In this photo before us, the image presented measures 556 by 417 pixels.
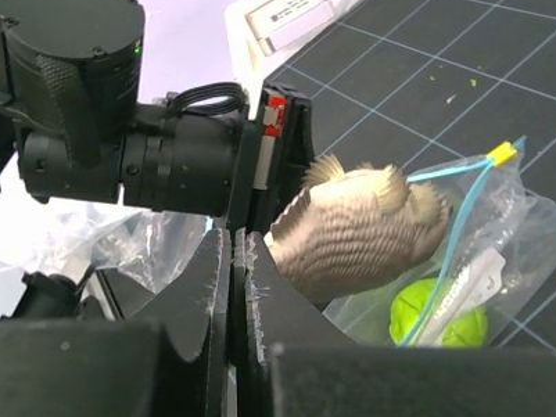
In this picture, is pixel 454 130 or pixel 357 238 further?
pixel 454 130

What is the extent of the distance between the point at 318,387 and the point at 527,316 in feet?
1.523

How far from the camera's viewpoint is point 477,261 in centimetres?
34.7

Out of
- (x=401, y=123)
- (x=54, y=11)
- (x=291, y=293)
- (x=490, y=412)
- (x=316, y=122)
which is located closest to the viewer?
(x=490, y=412)

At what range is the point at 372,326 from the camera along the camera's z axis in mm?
487

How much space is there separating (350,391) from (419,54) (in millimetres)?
727

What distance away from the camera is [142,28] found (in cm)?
21.8

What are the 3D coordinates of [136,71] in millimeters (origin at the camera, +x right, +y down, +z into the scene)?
(-61, -59, 228)

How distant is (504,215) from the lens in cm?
33.4

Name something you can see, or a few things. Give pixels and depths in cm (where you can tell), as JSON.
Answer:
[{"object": "green fruit", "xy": [465, 329], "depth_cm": 39.8}, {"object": "fish", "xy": [354, 227], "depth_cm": 24.3}, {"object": "bag", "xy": [506, 234]}]

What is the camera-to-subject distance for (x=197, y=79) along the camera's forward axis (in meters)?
0.831

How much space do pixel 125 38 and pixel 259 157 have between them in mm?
91

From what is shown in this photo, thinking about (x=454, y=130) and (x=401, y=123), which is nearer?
(x=454, y=130)

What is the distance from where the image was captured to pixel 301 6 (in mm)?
255

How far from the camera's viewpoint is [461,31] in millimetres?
698

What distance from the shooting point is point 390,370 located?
0.034 metres

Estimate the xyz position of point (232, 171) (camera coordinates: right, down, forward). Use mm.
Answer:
(-24, -19, 278)

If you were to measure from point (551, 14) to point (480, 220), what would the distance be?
43.7 centimetres
